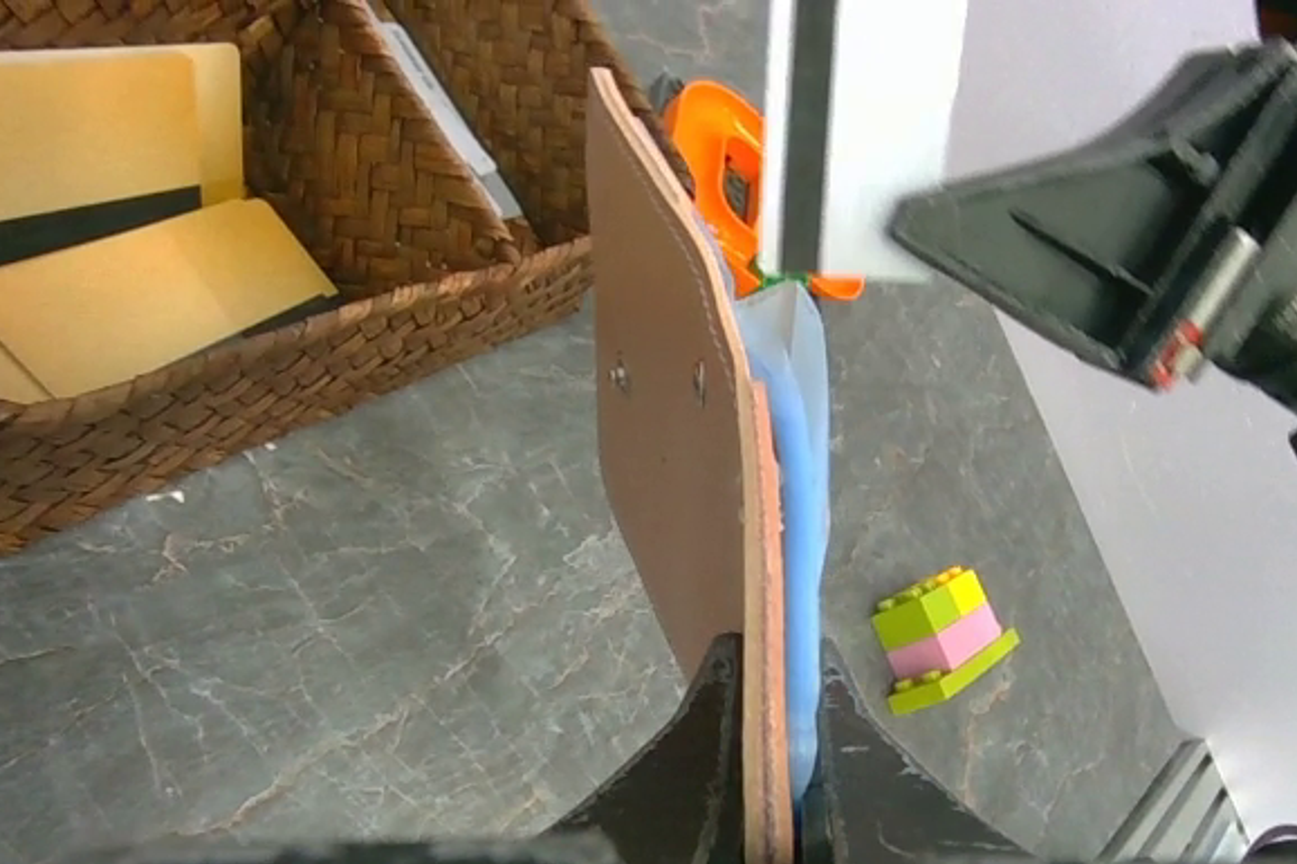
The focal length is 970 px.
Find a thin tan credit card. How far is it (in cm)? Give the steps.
Pixel: (120, 304)
Edge pixels: (1, 342), (305, 253)
Apparent size = √((305 − 1)² + (342 − 253)²) = 317 px
Actual size ≈ 8.5 cm
Depth = focal length × actual size ÷ apparent size = 970 × 8.5 ÷ 317 = 26.0 cm
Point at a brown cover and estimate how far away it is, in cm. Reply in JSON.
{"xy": [687, 458], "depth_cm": 14.3}
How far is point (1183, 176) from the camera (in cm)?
28.2
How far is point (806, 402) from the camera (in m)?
0.127
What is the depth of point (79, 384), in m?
0.233
